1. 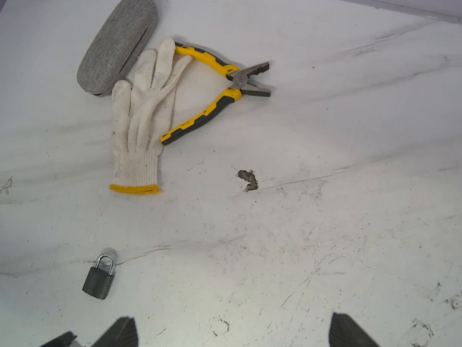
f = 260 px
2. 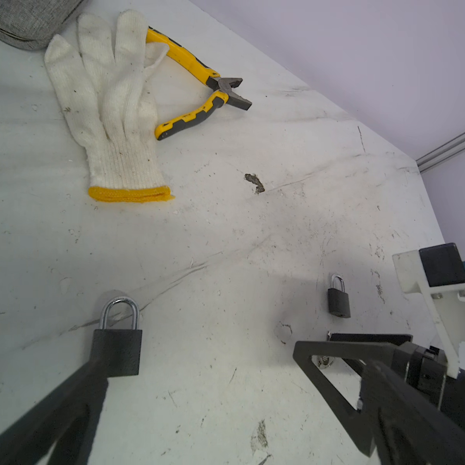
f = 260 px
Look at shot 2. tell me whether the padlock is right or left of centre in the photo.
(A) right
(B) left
(A)

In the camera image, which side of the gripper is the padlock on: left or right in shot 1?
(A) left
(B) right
(A)

